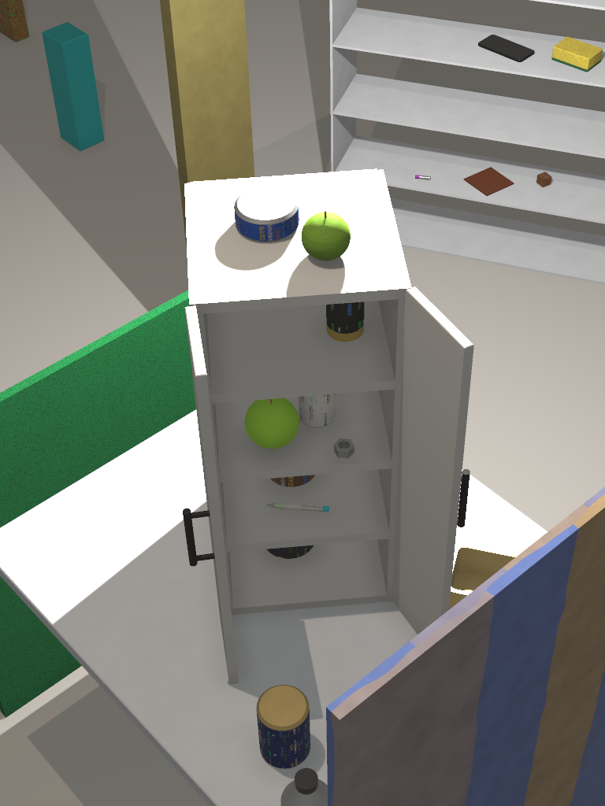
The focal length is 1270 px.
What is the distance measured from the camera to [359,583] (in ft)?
6.695

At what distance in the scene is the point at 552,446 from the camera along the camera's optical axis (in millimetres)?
3211

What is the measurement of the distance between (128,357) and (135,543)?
0.388 meters

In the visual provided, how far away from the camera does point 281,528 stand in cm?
192.3

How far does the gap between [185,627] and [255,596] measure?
0.121 meters

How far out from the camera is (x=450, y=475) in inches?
65.63

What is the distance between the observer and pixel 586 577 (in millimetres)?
1522

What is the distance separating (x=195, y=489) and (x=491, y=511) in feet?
1.680

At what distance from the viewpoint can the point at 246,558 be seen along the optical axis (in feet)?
6.834

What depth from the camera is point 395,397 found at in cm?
171.8

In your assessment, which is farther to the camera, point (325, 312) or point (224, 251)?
point (325, 312)

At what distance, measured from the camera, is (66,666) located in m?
2.731

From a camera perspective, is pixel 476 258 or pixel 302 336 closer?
pixel 302 336

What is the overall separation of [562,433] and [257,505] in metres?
1.483

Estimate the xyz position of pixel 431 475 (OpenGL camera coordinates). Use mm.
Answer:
(175, -99, -1721)

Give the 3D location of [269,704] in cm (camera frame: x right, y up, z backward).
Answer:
(-4.6, -42.2, -177.5)

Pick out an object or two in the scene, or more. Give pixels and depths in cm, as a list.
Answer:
- can [283,726]: 175.0 cm

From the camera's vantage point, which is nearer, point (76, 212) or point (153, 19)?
point (76, 212)
